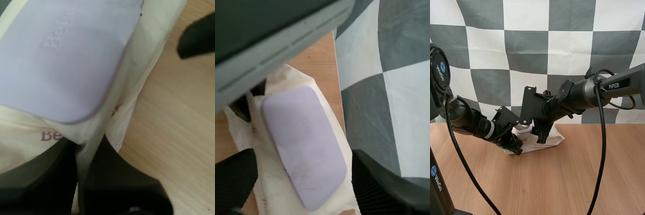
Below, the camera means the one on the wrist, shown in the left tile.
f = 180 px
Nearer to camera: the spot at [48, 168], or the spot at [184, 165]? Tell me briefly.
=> The spot at [48, 168].
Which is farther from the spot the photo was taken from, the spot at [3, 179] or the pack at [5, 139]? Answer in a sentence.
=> The pack at [5, 139] is the more distant one.
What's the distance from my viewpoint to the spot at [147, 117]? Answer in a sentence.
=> It's about 14.9 cm away.
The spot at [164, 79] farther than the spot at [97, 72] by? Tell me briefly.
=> Looks like 5.2 cm.
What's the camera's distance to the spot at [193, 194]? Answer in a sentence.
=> It's roughly 12.7 cm from the lens.
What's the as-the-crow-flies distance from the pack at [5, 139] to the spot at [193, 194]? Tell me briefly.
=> Approximately 15.0 cm.
